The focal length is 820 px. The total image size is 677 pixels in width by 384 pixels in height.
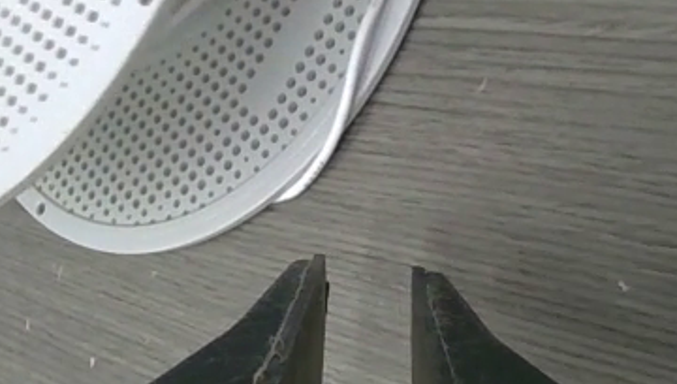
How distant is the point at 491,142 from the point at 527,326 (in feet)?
0.132

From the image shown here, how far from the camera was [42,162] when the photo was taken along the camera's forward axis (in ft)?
0.509

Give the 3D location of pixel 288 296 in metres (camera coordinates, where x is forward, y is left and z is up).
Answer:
(0.124, 0.007, -0.016)

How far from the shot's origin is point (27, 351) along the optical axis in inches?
10.40

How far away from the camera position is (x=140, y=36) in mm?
143

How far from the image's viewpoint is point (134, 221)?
0.239 metres

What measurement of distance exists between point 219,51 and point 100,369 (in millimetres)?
99

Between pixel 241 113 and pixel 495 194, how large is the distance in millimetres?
79

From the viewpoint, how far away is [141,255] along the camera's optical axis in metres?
0.238

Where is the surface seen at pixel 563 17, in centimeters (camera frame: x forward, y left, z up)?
(16.9, -4.7, 3.7)

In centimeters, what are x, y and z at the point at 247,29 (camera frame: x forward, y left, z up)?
(22.4, 2.5, 4.4)

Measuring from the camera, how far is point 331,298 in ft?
0.642

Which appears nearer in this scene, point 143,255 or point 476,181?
point 476,181

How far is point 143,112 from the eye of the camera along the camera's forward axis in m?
0.244

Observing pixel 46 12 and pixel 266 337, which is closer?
pixel 266 337

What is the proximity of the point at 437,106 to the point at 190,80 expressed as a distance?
0.082 meters

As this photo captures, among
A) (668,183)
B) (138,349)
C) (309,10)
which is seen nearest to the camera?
(668,183)

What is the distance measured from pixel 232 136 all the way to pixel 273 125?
1.4 cm

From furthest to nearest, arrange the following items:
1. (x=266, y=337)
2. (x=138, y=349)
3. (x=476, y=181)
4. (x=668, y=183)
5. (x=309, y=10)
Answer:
(x=138, y=349), (x=309, y=10), (x=476, y=181), (x=668, y=183), (x=266, y=337)

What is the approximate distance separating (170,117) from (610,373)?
0.465ft

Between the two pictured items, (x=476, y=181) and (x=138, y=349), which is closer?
(x=476, y=181)

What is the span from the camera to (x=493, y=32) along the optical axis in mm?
178

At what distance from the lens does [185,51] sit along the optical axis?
0.776 feet
